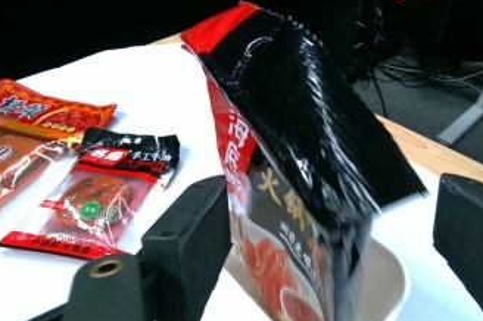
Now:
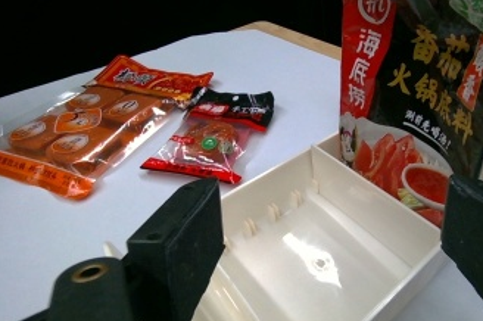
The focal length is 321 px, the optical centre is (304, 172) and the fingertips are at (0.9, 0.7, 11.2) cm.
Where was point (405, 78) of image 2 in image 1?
[274, 186]
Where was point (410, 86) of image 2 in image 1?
[279, 195]
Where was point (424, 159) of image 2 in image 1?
[299, 288]
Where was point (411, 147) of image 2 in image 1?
[287, 268]
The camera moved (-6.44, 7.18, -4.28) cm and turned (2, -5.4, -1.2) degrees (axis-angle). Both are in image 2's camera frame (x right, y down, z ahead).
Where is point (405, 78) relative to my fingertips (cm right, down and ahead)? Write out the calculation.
Same point in image 1: (274, 186)
Lens distortion: small
With the camera's turn undone = (274, 186) rotated by (-2, 5.4, 1.2) degrees = (304, 197)
Parallax in y = 197 − 78 = 119 px
Pixels from centre = 197 − 172 = 25 px
Depth = (focal length × move down − pixels from centre × move ahead) ÷ parallax = (321 × 7.18 − 25 × (-4.28)) ÷ 119 = (2304.78 − (-107)) ÷ 119 = 2411.78 ÷ 119 = 20.3 cm
Right of the camera = (x − centre x) × depth ÷ focal length = (405 − 304) × 20.3 ÷ 321 = 6.4 cm
Down from the camera = (y − centre y) × depth ÷ focal length = (78 − 172) × 20.3 ÷ 321 = -5.9 cm
Offset = (right, down, depth) − fingertips = (6.4, -5.9, 20.3) − (0.9, 0.7, 11.2) = (5.5, -6.6, 9.1) cm
Is that point where the fingertips would close? no
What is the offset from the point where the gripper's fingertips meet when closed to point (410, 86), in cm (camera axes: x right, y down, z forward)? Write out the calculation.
Same point in image 1: (279, 195)
Lens distortion: small
With the camera's turn undone = (279, 195) rotated by (-2, 5.4, 1.2) degrees = (309, 206)
Parallax in y = 206 − 86 = 120 px
Pixels from centre = 206 − 172 = 34 px
Depth = (focal length × move down − pixels from centre × move ahead) ÷ parallax = (321 × 7.18 − 34 × (-4.28)) ÷ 120 = (2304.78 − (-145.52)) ÷ 120 = 2450.3 ÷ 120 = 20.4 cm
Right of the camera = (x − centre x) × depth ÷ focal length = (410 − 304) × 20.4 ÷ 321 = 6.7 cm
Down from the camera = (y − centre y) × depth ÷ focal length = (86 − 172) × 20.4 ÷ 321 = -5.5 cm
Offset = (right, down, depth) − fingertips = (6.7, -5.5, 20.4) − (0.9, 0.7, 11.2) = (5.8, -6.2, 9.2) cm
Is that point where the fingertips would close? no
